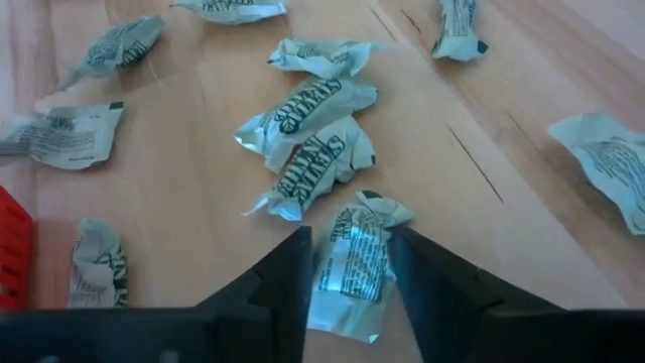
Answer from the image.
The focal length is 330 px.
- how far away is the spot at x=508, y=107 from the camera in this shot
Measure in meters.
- 0.128 meters.
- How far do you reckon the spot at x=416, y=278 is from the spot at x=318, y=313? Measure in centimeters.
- 3.4 centimeters.
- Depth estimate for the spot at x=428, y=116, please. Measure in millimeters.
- 130 millimeters.
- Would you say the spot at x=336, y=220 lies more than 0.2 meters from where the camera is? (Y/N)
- N.
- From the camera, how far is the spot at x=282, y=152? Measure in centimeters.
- 12.3 centimeters.
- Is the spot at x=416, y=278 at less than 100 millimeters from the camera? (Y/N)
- Y.
